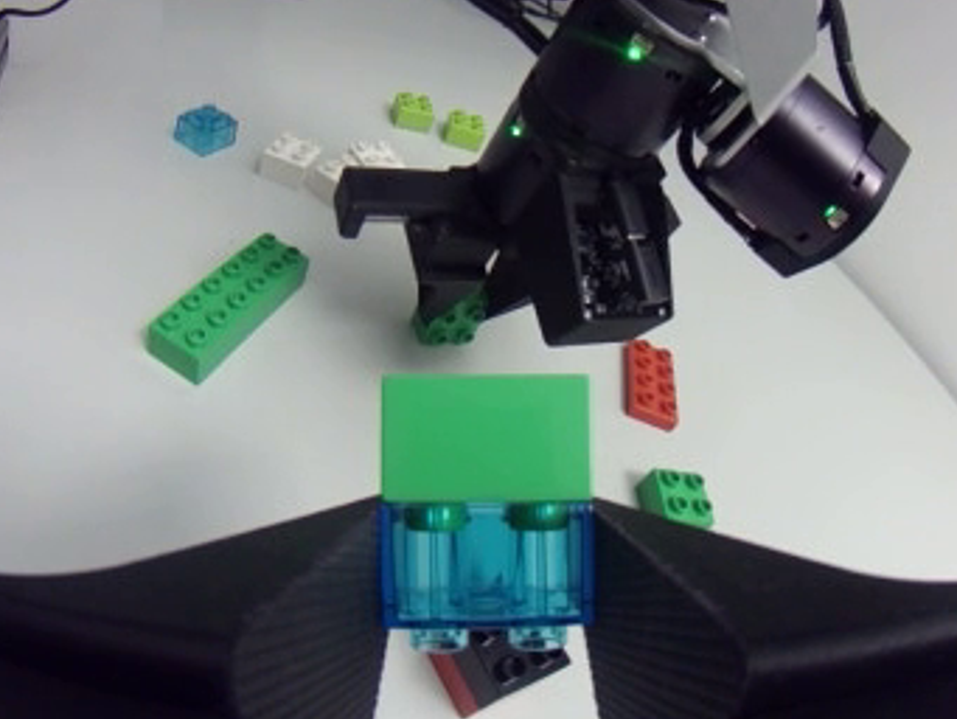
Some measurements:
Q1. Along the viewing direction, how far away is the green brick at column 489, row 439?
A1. I'd say 0.096 m.

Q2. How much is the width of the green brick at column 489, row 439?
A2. Roughly 0.019 m.

